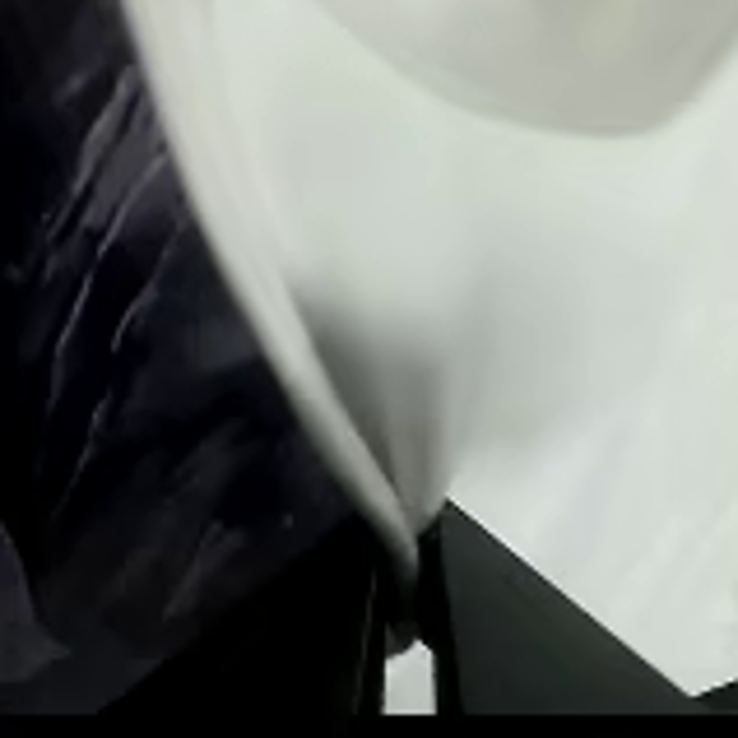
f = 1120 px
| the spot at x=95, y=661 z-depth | 176 mm |
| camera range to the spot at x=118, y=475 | 160 mm |
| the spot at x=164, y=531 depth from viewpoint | 173 mm |
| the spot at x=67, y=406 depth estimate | 148 mm |
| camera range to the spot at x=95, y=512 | 161 mm |
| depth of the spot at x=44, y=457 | 150 mm |
